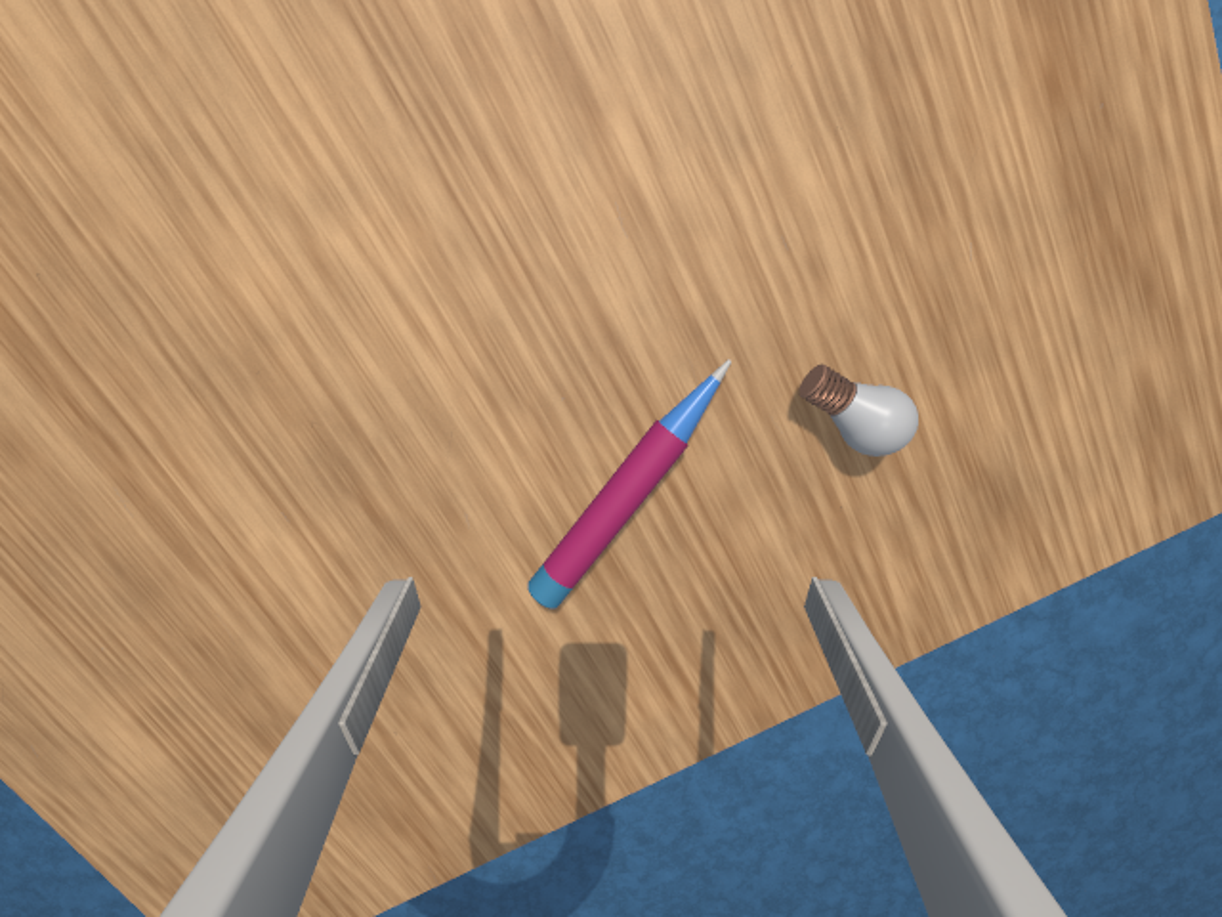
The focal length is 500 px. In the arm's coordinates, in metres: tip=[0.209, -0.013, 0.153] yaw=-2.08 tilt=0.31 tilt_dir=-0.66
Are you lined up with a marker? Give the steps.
Marker: at (621, 495)
Going straight down, the gripper lands at: (600, 470)
Error right in the picture: about 0.009 m
Error up in the picture: about -0.008 m
Picture right, in the arm's axes = (cos(yaw), sin(yaw)) = (cos(-2.08), sin(-2.08)) = (-0.487, -0.873)
Picture up, in the arm's axes = (-sin(yaw), cos(yaw)) = (0.873, -0.487)
Move = error right * picture right + error up * picture up = 0.009 * (-0.487, -0.873) + (-0.008) * (0.873, -0.487) = (-0.011, -0.004) m
Target = tip + move = (0.209, -0.013) + (-0.011, -0.004) = (0.198, -0.017) m
Distance to move = sqrt((-0.011)^2 + (-0.004)^2) = 0.012 m
Lined up (within 0.02 m)? 0.012 < 0.02, so yes
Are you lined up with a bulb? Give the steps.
Bulb: at (862, 411)
Going straight down, the gripper lands at: (600, 470)
Error right in the picture: about 0.109 m
Error up in the picture: about 0.031 m
Picture right, in the arm's axes = (cos(yaw), sin(yaw)) = (cos(-2.08), sin(-2.08)) = (-0.487, -0.873)
Picture up, in the arm's axes = (-sin(yaw), cos(yaw)) = (0.873, -0.487)
Move = error right * picture right + error up * picture up = 0.109 * (-0.487, -0.873) + 0.031 * (0.873, -0.487) = (-0.026, -0.110) m
Target = tip + move = (0.209, -0.013) + (-0.026, -0.110) = (0.183, -0.123) m
Distance to move = sqrt((-0.026)^2 + (-0.110)^2) = 0.113 m
Lined up (within 0.02 m)? 0.113 >= 0.02, so no
